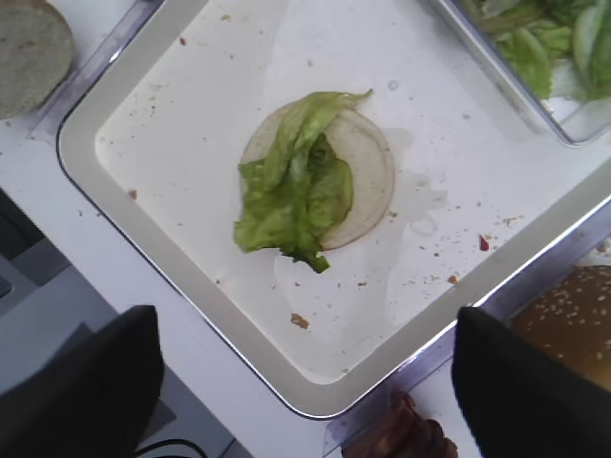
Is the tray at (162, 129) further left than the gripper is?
yep

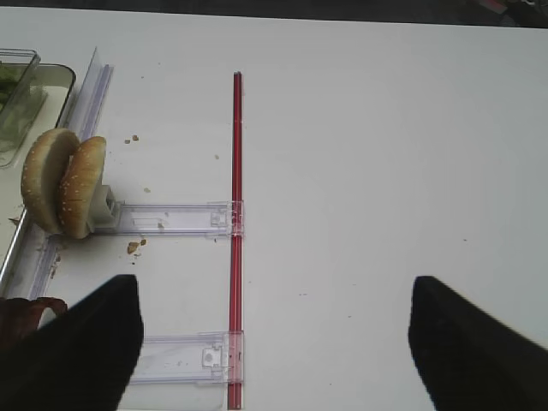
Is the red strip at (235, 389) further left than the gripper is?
yep

